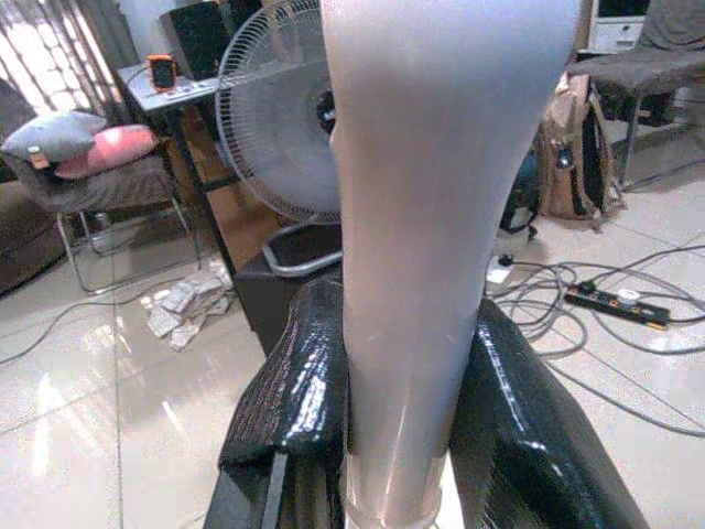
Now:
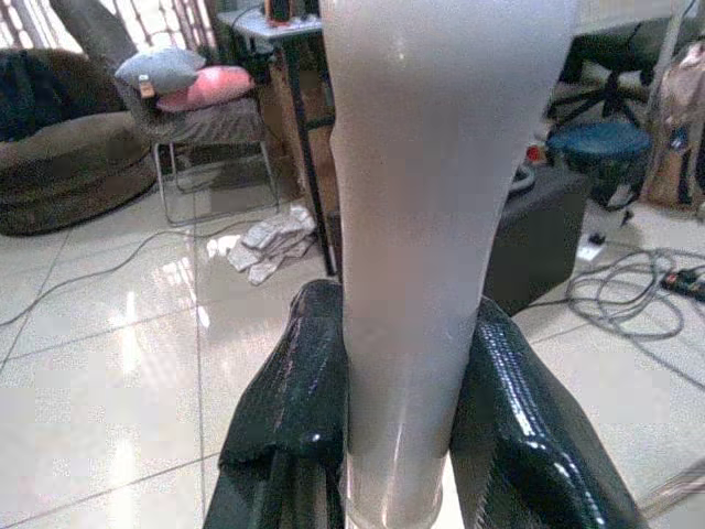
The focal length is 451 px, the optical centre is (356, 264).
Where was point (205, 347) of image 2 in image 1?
[128, 427]
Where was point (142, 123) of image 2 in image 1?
[39, 196]
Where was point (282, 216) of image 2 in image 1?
[202, 273]
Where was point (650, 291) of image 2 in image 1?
[556, 307]
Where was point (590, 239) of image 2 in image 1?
[500, 261]
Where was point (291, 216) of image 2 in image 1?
[210, 272]
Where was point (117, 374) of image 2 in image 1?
[28, 473]
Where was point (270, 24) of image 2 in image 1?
[156, 90]
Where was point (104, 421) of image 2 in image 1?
out of view
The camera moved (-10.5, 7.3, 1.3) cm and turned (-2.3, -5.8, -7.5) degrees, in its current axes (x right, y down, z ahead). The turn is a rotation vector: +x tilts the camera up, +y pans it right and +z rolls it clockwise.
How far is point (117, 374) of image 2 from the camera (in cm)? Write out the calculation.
Same point in image 1: (28, 473)
Lens distortion: small
With the camera's turn undone = (28, 473) rotated by (2.3, 5.8, 7.5) degrees = (77, 401)
Disparity in x = 77 - 117 = -40 px
Pixels from centre = 77 - 356 = -279 px
Depth = (focal length * move right - pixels from centre * move ahead) / disparity = (451 * (-10.5) - (-279) * 1.3) / (-40) = (-4735.5 - (-362.7)) / (-40) = -4372.8 / (-40) = 109.3 cm
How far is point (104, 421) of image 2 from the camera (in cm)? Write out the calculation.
Same point in image 1: out of view, so can't triangulate
Depth by eye ≈ 99.1 cm
